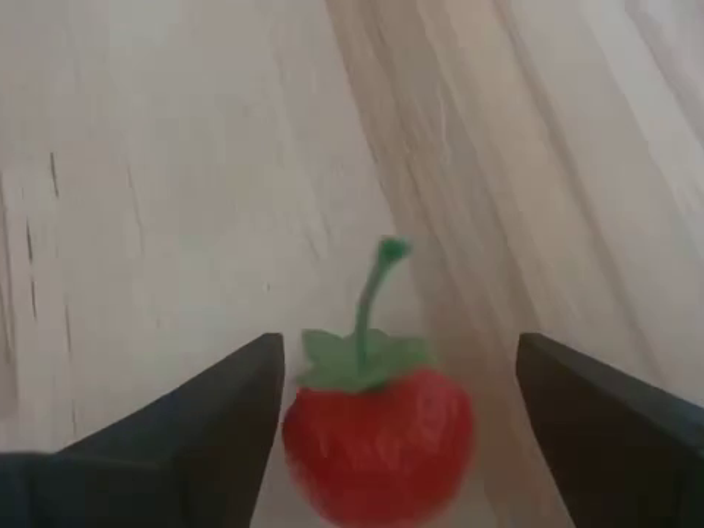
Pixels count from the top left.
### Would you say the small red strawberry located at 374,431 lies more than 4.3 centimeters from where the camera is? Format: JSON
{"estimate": true}

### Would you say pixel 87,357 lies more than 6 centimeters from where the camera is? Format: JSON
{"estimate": true}

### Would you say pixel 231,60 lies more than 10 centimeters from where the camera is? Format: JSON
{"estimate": true}

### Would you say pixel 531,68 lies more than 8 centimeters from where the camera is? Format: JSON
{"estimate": true}

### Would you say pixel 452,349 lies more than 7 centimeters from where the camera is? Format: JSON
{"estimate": true}

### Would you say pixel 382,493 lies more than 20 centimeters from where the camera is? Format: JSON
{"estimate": false}

